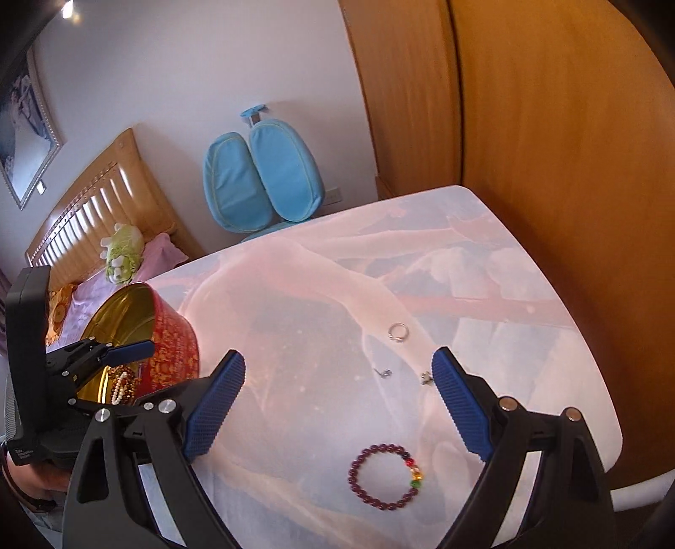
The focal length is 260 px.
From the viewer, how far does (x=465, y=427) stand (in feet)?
0.243

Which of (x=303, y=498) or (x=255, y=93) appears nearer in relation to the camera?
(x=303, y=498)

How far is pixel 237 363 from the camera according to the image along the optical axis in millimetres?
102

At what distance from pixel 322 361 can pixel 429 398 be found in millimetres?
115

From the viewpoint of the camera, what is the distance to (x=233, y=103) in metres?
0.843

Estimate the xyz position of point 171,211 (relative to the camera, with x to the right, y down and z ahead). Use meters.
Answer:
(-0.875, -0.357, 1.091)

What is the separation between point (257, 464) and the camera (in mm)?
198

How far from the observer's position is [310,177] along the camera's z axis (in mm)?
811

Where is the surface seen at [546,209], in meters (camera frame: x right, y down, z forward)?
(0.298, -0.103, 0.274)

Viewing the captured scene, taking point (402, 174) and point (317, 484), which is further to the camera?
point (402, 174)

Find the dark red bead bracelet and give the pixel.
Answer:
(386, 476)

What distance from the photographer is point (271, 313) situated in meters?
0.318

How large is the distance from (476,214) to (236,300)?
380 millimetres

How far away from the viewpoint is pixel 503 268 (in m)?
0.278

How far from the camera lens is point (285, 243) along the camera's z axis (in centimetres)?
40.1

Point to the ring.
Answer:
(398, 330)

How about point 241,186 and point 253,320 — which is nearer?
point 253,320

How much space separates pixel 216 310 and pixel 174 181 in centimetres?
108.9

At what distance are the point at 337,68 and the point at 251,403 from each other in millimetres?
1173
